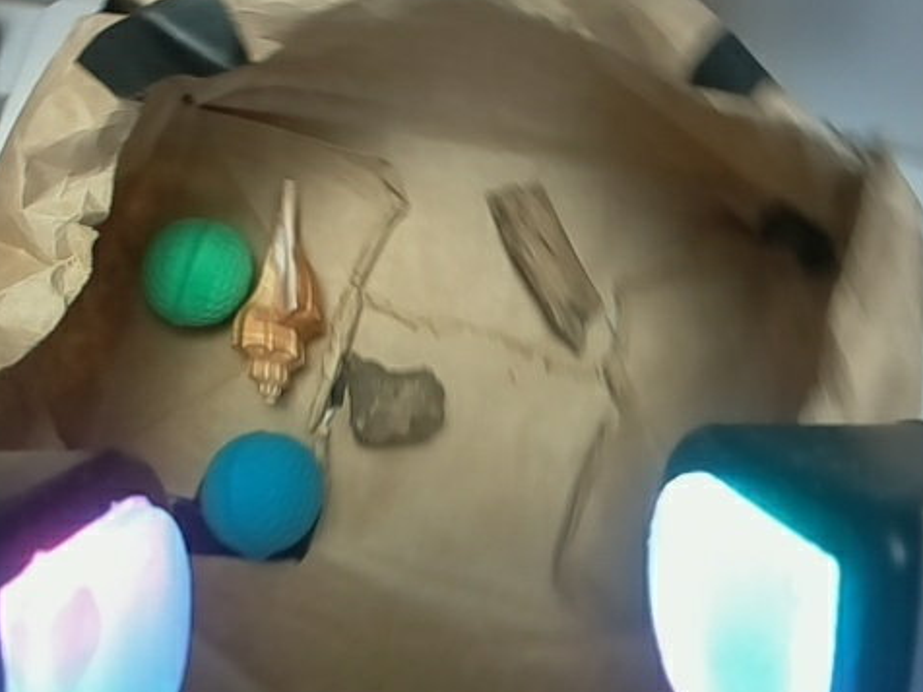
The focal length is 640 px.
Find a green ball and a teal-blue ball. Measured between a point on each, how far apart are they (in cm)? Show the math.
Green ball: pixel (200, 274), depth: about 22.5 cm
Teal-blue ball: pixel (260, 493), depth: about 21.1 cm
Gap in the image plane: about 7.7 cm
Depth gap = 22.5 - 21.1 = 1.4 cm
Straight-line distance = sqrt(gap in the image plane^2 + depth gap^2) = sqrt(7.7^2 + 1.4^2) = 7.8 cm
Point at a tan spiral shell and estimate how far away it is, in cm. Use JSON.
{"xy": [282, 314], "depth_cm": 22.8}
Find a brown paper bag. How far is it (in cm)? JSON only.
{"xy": [39, 208], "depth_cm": 15.8}
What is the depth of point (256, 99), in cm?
26.6
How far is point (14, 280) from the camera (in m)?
0.154
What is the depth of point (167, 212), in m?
0.265
